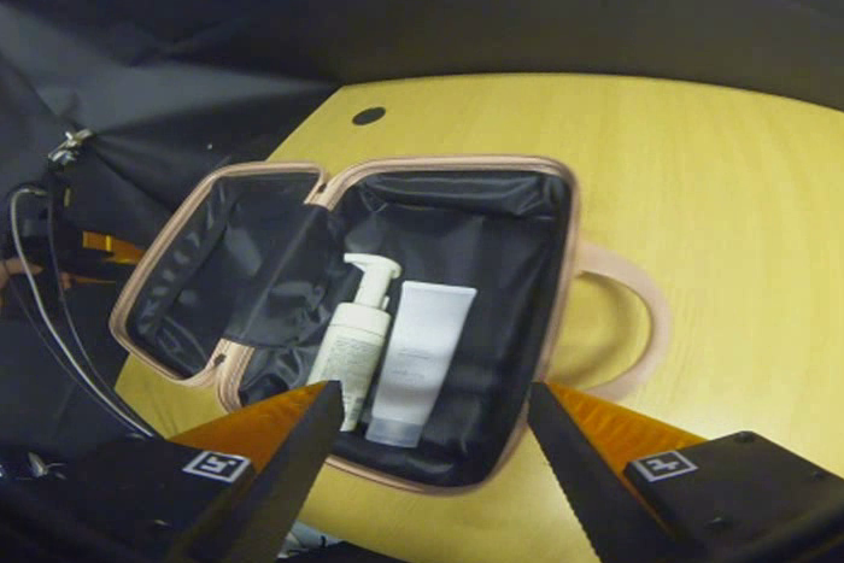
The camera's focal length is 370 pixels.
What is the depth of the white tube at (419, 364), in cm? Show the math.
Real size ~ 5.0 cm
Opposite edges: (385, 355), (446, 371)
Size in the image = sqrt((446 - 385)**2 + (371 - 355)**2) = 63 px
Depth = focal length * real size / size in the image = 370 * 5.0 / 63 = 29.4 cm
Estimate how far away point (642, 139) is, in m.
0.336
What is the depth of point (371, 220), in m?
0.363
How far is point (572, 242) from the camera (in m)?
0.219
